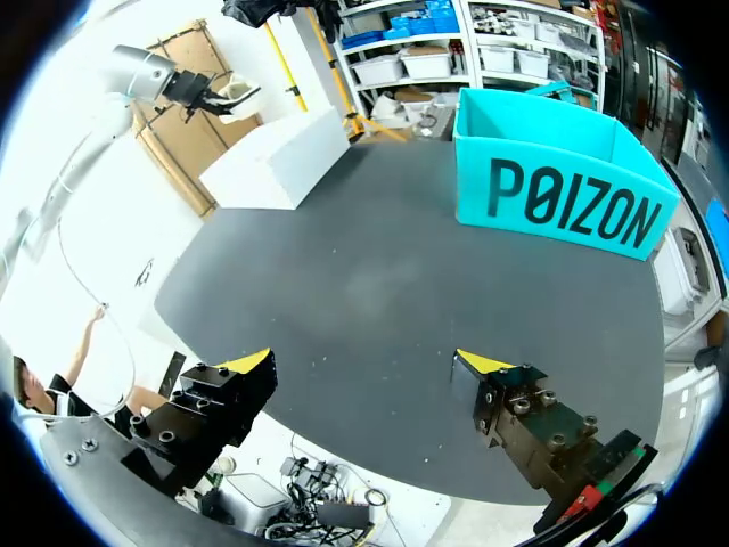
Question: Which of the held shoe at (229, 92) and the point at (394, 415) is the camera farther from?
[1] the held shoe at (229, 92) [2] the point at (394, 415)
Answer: [1]

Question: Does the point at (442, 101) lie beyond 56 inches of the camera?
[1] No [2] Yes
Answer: [2]

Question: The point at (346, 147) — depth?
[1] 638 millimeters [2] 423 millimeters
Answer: [1]

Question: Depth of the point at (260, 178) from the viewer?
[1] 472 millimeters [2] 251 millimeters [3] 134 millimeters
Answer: [1]

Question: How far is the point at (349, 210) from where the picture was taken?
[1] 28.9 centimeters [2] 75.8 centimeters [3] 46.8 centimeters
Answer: [3]

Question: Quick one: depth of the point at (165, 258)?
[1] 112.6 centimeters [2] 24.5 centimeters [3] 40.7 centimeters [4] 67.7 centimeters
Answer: [1]

